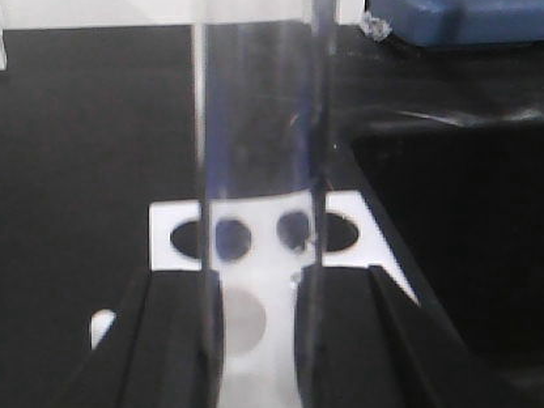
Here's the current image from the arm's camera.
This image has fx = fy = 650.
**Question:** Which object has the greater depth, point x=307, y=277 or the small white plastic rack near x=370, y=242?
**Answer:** small white plastic rack near x=370, y=242

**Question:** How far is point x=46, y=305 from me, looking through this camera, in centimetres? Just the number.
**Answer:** 30.1

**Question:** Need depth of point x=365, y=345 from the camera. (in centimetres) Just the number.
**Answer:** 9.4

